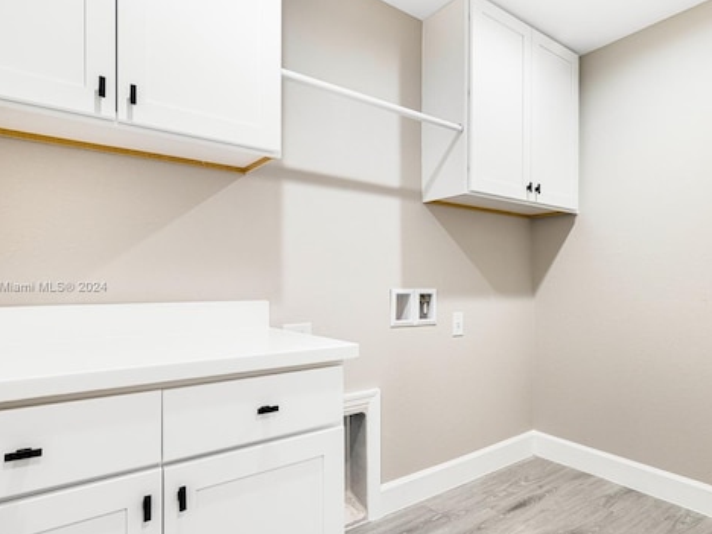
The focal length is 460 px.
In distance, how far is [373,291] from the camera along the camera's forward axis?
6.68ft

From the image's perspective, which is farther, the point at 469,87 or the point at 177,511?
the point at 469,87

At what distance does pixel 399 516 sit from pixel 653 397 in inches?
53.5

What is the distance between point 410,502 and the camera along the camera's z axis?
81.6 inches

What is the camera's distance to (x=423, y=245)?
220 centimetres

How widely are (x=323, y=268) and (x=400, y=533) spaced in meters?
1.14

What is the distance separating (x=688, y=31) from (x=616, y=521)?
2.25 metres

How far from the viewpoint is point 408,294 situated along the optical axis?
2150 millimetres

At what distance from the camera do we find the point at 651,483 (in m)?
2.08

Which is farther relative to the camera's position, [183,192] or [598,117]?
[598,117]

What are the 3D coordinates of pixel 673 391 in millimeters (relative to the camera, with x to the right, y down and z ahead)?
(1518, 596, 2041)

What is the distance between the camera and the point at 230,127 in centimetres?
139

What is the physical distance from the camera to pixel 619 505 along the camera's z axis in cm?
199

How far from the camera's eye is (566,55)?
7.85 ft

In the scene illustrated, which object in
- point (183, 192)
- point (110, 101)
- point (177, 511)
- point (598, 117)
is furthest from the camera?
point (598, 117)

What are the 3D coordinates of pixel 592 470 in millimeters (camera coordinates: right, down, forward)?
(1277, 1100, 2323)

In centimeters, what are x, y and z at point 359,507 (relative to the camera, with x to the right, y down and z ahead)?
(2, 106, 199)

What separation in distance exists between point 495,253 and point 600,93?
101 cm

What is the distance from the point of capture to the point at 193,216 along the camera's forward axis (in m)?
1.62

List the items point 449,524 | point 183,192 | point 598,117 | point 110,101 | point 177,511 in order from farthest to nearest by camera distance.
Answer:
point 598,117
point 449,524
point 183,192
point 110,101
point 177,511

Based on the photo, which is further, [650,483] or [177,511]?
[650,483]

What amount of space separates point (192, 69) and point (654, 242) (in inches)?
83.1

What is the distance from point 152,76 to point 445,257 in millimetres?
1465
